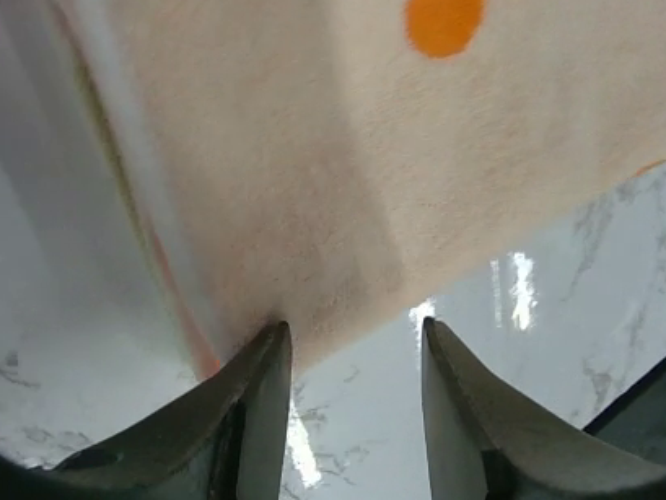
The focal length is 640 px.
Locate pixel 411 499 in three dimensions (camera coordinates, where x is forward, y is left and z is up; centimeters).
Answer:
(26.3, -3.3, -10.4)

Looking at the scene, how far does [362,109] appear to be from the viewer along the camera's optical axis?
159 millimetres

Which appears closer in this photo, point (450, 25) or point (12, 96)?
point (12, 96)

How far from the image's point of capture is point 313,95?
151 mm

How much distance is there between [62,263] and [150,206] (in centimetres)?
2.4

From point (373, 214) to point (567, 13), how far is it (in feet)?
0.27

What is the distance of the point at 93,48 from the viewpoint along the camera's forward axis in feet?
0.41

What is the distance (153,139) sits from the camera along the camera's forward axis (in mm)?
135

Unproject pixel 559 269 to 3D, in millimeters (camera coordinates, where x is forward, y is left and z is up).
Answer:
(257, -93, -8)

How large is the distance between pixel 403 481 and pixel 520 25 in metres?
0.17

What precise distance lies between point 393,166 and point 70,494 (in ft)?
0.45

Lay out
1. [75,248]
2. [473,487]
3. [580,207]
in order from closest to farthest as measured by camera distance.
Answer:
1. [473,487]
2. [75,248]
3. [580,207]

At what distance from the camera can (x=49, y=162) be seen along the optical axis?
5.27 inches

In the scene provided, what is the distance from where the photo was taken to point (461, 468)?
0.09 m

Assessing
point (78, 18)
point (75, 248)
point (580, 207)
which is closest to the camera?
point (78, 18)

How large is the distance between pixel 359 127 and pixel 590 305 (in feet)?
0.57

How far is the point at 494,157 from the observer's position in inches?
7.35

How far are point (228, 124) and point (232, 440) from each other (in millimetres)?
78

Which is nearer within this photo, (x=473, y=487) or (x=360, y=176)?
(x=473, y=487)

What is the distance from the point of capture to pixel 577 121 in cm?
20.0

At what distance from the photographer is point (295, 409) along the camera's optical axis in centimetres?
20.2

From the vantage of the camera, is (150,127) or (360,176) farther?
(360,176)

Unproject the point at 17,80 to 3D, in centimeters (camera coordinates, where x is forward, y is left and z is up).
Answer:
(12.5, 6.1, 3.3)
